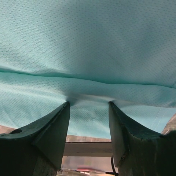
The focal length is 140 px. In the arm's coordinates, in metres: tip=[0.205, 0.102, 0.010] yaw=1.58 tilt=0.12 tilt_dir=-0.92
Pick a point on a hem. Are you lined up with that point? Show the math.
Hem: at (120, 90)
Where the gripper would land: (88, 105)
Gap right in the picture ≈ 0.027 m
Gap up in the picture ≈ 0.032 m
Picture right, in the arm's axes = (cos(yaw), sin(yaw)) = (cos(1.58), sin(1.58)) = (-0.009, 1.000)
Picture up, in the arm's axes = (-sin(yaw), cos(yaw)) = (-1.000, -0.009)
Move = gap right × picture right + gap up × picture up = 0.027 × (-0.009, 1.000) + 0.032 × (-1.000, -0.009) = (-0.032, 0.027) m
Target = tip + move = (0.205, 0.102) + (-0.032, 0.027) = (0.173, 0.129) m
Length of the move = √((-0.032)² + 0.027²) = 0.042 m
Lined up (within 0.02 m)? 0.042 ≥ 0.02, so no
